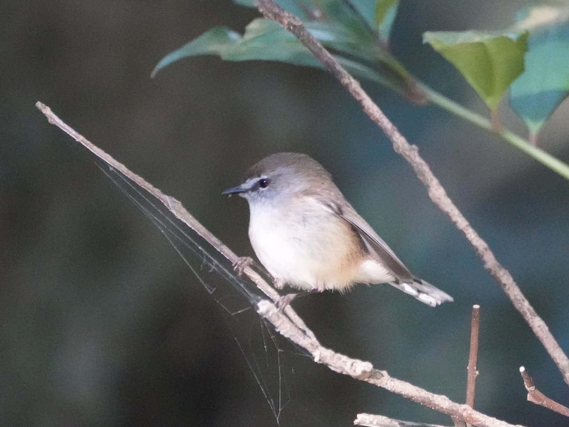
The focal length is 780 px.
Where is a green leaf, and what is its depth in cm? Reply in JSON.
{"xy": [262, 49], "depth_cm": 27.9}
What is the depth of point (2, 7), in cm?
31.4
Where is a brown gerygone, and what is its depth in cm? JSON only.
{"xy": [318, 233], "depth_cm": 28.9}
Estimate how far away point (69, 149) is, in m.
0.310
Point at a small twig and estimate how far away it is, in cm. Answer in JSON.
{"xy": [472, 356], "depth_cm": 25.3}
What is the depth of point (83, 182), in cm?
31.3
